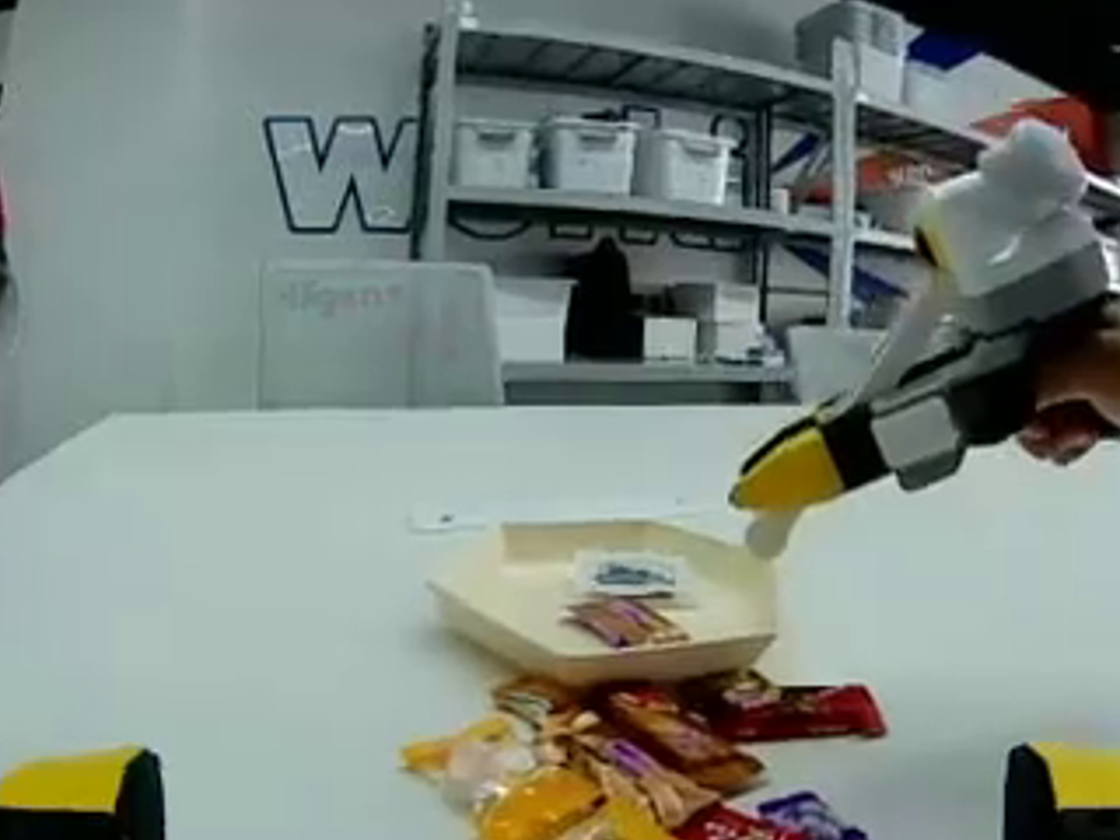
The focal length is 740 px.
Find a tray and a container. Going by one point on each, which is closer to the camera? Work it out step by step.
Tray: pixel (722, 617), depth ≈ 44.7 cm
Container: pixel (582, 152), depth ≈ 231.8 cm
Depths: 44.7 < 231.8
Closer: tray
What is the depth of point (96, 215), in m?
2.17
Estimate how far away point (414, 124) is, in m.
2.70
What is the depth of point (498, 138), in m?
2.28
